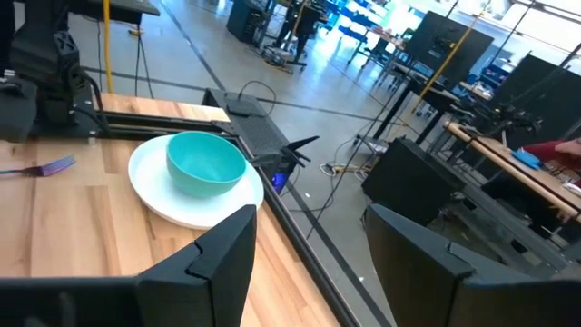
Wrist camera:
would the bowl at pixel 204,159 be more than 30 cm across
Return a boolean.
False
depth from camera for the plate at pixel 196,213
51.3 cm
Compare the depth of the bowl at pixel 204,159 and the fork; which is closer to the camera?
The fork
The plate at pixel 196,213 is how far from the bowl at pixel 204,159?
13.8 cm
